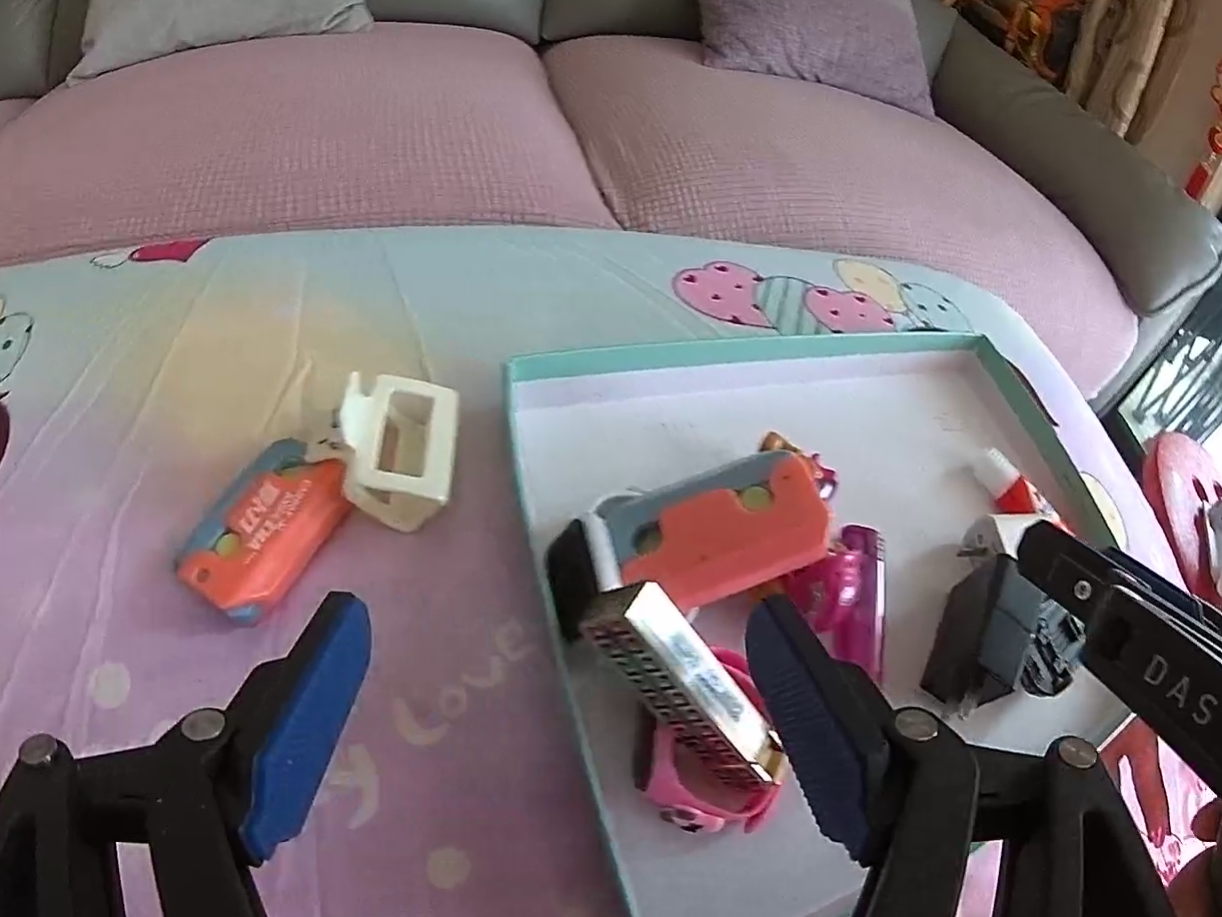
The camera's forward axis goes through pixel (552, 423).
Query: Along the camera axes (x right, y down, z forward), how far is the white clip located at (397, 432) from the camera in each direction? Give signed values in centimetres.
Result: (-5.8, -0.4, 22.5)
